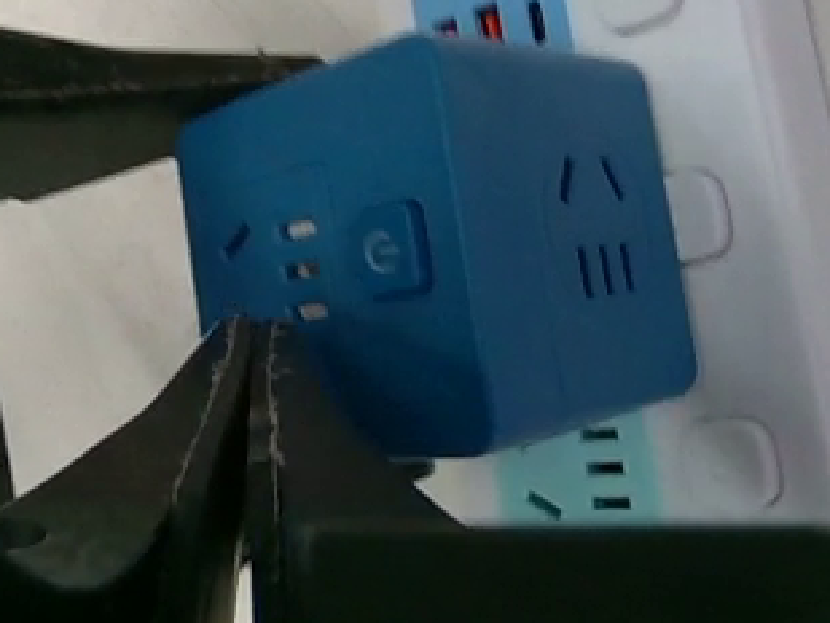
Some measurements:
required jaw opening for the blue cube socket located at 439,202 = 8.0 centimeters
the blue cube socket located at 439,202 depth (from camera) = 14.4 centimeters
